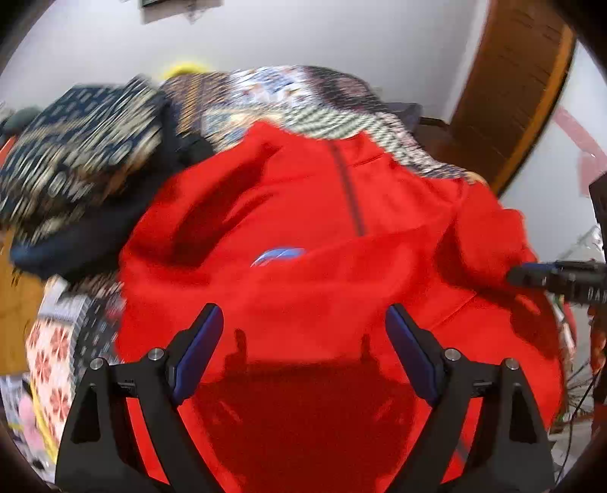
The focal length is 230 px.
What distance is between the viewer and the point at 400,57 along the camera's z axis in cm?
108.4

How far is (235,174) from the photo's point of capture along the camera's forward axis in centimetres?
21.5

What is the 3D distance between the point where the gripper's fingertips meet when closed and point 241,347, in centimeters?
6.5

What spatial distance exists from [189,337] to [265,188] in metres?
0.199

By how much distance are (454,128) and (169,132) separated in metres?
2.201

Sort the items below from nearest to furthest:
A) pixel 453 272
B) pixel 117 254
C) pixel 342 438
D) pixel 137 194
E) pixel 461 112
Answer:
pixel 342 438, pixel 137 194, pixel 117 254, pixel 453 272, pixel 461 112

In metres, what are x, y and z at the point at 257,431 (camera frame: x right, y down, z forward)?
(-0.033, 0.132, 0.125)

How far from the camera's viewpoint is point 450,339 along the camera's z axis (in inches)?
6.53

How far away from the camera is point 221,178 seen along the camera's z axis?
0.195 m

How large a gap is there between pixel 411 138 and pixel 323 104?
0.239 meters

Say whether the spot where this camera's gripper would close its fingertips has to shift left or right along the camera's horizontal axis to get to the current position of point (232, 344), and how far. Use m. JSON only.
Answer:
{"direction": "left", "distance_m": 0.052}

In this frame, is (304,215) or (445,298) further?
(304,215)

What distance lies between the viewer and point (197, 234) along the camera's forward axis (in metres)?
0.194

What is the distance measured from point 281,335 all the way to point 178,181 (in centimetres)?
14.6

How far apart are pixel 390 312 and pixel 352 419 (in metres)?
0.098

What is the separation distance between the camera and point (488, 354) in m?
0.139

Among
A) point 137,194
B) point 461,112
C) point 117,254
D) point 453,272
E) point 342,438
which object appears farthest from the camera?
point 461,112

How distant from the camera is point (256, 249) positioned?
22.8 cm

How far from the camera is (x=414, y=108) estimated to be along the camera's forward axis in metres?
1.204

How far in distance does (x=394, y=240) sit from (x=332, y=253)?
0.082 m

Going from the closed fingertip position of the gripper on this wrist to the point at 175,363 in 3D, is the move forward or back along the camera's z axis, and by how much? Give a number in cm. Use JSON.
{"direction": "back", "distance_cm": 6.4}

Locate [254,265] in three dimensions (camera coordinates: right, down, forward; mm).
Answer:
(-47, 19, 218)

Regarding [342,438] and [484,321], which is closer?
[342,438]

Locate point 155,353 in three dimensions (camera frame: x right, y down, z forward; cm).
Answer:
(-5.6, 4.0, 6.8)

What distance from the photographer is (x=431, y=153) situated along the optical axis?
1367mm

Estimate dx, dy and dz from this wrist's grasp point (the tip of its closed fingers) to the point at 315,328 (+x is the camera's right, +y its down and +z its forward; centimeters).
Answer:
(0.9, 2.8, 4.0)

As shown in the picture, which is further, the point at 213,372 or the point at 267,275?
the point at 267,275
